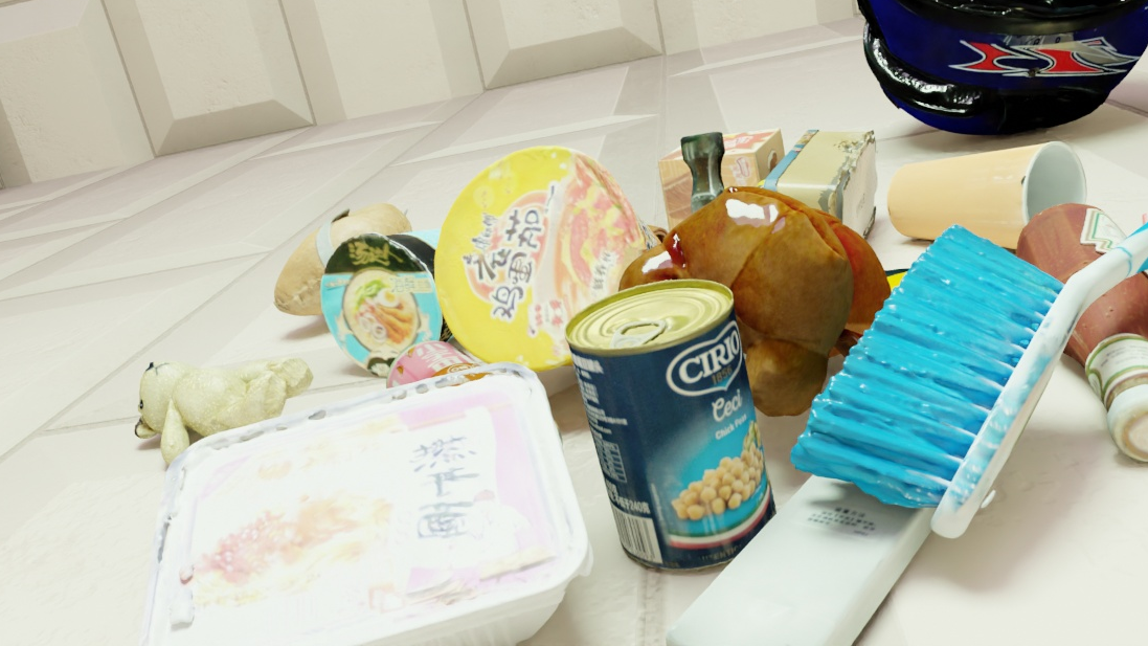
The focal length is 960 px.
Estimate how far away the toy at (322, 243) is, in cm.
93.0
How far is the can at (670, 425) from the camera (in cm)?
43.3
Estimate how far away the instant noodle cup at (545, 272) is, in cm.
61.8
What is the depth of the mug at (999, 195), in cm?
71.6
